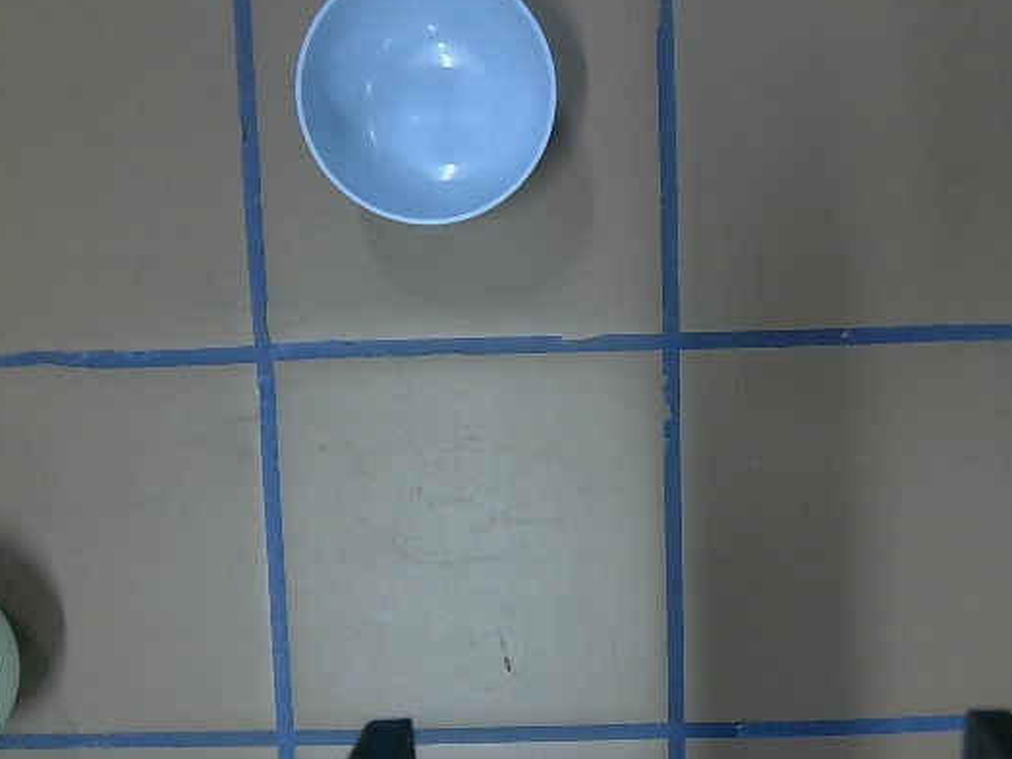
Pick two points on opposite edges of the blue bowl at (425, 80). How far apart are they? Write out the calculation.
True span ≈ 13.5 cm
Edge pixels: (296, 90), (555, 90)
Apparent span = 555 − 296 = 259 px
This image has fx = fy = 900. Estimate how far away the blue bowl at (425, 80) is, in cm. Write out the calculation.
Distance = focal length × true span ÷ apparent span = 900 × 13.5 ÷ 259 = 46.9 cm
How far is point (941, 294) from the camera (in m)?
0.526
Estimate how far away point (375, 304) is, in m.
0.530
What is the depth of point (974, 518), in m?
0.539
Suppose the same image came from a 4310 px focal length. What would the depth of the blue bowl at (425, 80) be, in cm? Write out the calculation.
Distance = focal length × true span ÷ apparent span = 4310 × 13.5 ÷ 259 = 224.7 cm
